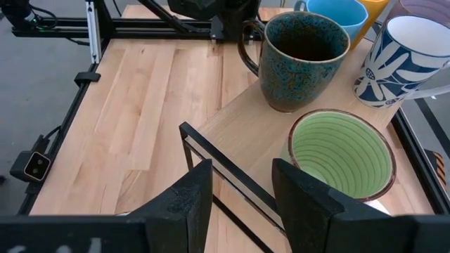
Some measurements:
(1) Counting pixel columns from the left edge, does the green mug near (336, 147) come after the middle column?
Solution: yes
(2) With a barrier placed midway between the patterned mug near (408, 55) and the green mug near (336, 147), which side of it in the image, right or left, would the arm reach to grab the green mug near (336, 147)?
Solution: left
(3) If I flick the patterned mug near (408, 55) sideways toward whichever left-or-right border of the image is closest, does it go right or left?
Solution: right
